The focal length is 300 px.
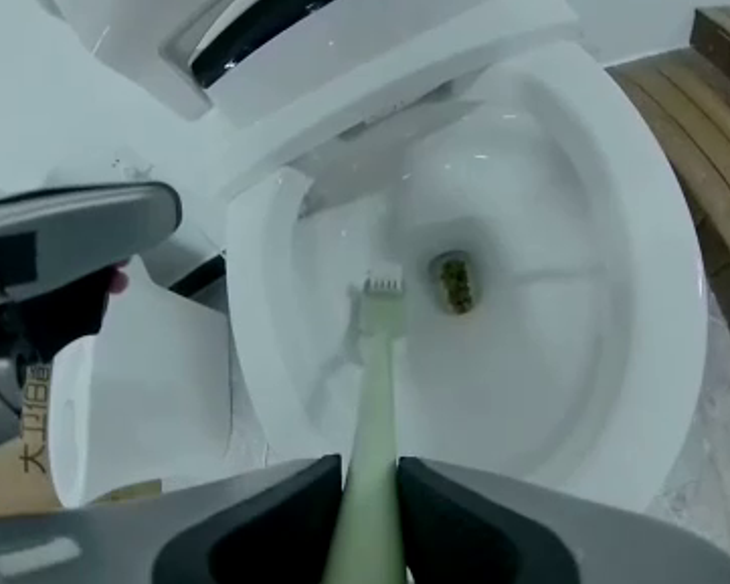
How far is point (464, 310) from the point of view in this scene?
41.7 cm

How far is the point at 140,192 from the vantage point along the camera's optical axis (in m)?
0.11

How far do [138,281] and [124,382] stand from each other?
229mm

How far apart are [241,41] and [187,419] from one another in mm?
751

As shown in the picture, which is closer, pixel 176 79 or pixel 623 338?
pixel 623 338

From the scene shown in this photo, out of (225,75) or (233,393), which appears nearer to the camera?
(225,75)

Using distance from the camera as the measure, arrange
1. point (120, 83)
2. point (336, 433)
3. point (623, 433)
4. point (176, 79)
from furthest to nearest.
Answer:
point (120, 83) > point (176, 79) > point (336, 433) > point (623, 433)

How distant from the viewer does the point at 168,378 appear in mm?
629

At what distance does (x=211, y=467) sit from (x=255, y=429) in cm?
18.4

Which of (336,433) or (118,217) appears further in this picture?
(336,433)

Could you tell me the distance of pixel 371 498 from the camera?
0.318 feet

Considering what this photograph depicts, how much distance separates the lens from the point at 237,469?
70.7cm

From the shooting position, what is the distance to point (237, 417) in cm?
75.5

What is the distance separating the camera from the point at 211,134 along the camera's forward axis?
30.9 cm

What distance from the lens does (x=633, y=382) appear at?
0.13 meters

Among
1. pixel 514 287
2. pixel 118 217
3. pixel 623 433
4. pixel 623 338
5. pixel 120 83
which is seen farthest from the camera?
pixel 120 83

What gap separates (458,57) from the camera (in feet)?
0.75

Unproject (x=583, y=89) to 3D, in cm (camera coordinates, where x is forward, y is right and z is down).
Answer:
(18.9, 17.1, -16.3)

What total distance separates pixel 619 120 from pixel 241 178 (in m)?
0.35

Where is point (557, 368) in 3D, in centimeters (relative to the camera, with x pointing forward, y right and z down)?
(25.2, 18.0, 7.0)

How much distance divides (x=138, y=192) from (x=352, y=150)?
0.28 meters

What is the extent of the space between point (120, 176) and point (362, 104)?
594 millimetres

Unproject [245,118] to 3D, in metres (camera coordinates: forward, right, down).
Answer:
(0.287, -0.124, -0.182)
